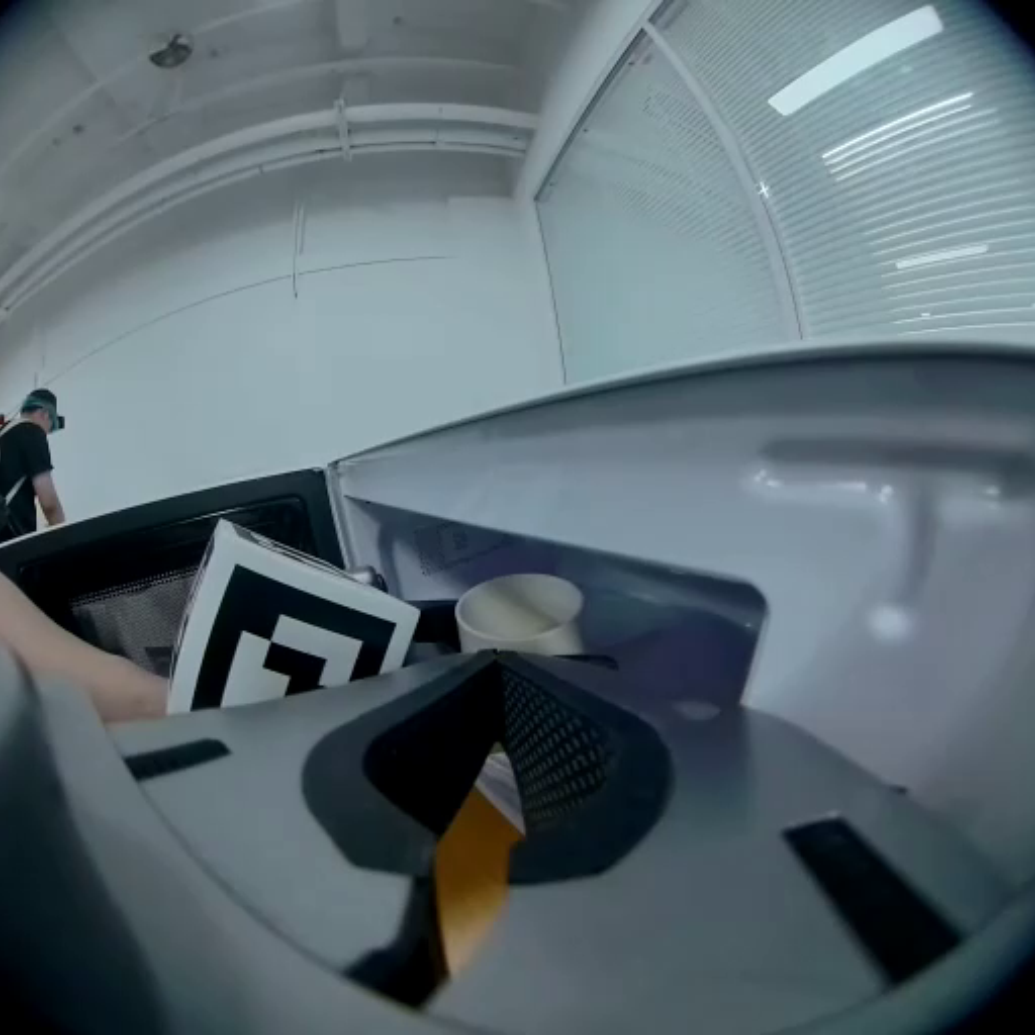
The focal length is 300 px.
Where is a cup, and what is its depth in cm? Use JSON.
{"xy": [514, 613], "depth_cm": 20.9}
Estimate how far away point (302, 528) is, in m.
0.25
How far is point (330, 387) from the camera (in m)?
1.49
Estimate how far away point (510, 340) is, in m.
1.68
